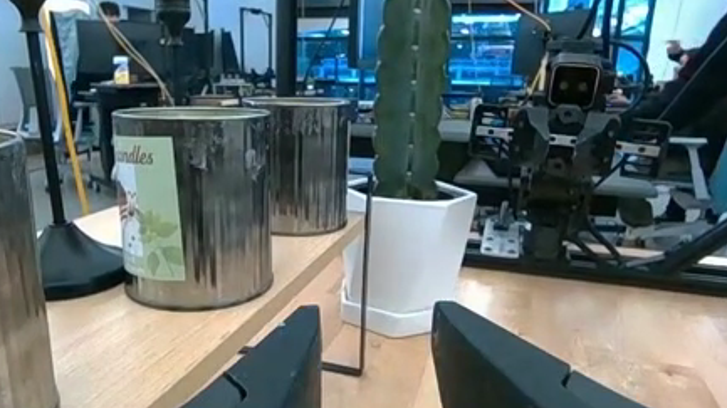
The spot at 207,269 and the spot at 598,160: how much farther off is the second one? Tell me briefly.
Relative to the spot at 207,269, the spot at 598,160 is further back by 30.6 cm.
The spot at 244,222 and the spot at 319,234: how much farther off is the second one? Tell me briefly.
Relative to the spot at 244,222, the spot at 319,234 is further back by 12.5 cm.
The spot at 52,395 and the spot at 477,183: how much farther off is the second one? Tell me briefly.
Relative to the spot at 52,395, the spot at 477,183 is further back by 95.7 cm.
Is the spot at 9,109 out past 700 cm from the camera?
no
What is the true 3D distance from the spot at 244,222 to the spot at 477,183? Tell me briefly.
The spot at 244,222 and the spot at 477,183 sit about 91.7 cm from each other.
